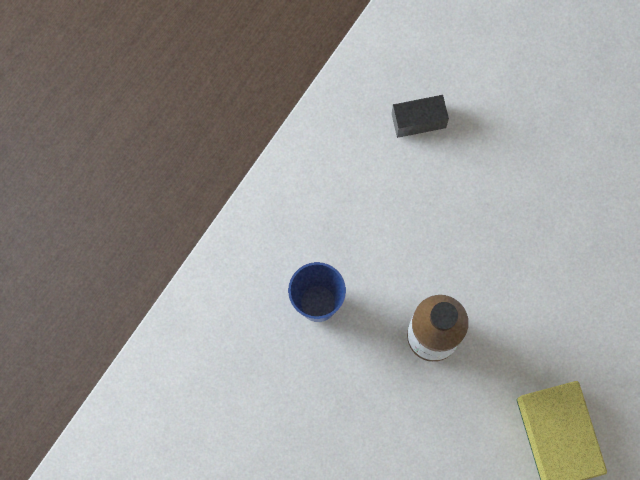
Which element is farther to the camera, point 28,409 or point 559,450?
point 28,409

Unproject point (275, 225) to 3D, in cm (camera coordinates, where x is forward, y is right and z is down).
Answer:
(142.3, -5.6, -1.8)

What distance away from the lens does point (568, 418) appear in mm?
1331

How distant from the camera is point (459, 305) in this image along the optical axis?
128.5 cm

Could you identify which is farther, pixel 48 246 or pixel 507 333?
pixel 48 246

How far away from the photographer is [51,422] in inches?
79.37

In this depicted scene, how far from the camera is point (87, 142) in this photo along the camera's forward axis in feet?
7.009

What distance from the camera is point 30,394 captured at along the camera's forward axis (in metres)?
2.028

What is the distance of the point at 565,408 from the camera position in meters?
1.334

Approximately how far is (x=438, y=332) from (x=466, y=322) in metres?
0.041

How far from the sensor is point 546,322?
139.0 cm

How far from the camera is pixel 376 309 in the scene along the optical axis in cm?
139.6

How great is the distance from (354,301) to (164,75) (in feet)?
3.030

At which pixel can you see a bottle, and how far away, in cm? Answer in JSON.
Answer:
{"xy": [437, 328], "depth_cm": 124.8}

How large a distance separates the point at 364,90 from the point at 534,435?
48.2 centimetres

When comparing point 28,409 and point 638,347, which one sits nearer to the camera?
point 638,347

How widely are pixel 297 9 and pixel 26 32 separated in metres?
0.523

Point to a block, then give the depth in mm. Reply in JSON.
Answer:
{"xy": [420, 116], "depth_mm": 1416}

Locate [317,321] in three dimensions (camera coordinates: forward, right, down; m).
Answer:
(1.375, -0.003, 0.098)
